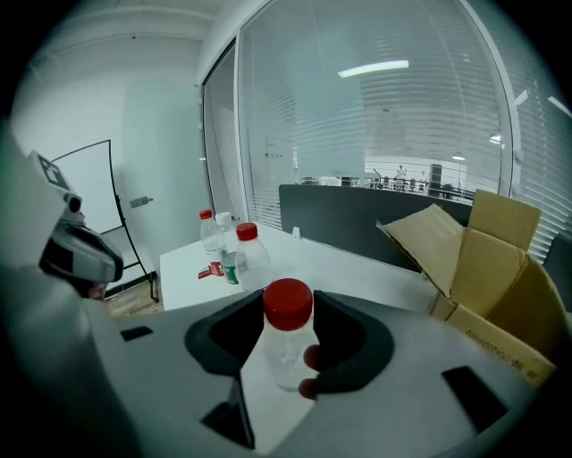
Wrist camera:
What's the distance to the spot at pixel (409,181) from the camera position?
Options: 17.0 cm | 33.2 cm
33.2 cm
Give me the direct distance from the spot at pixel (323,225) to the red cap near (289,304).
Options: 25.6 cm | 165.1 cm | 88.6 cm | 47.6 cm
47.6 cm
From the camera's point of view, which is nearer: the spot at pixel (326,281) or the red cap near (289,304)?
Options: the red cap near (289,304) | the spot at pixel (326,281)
the red cap near (289,304)
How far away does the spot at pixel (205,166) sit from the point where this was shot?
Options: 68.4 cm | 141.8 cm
141.8 cm
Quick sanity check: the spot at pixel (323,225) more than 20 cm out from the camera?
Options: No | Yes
Yes
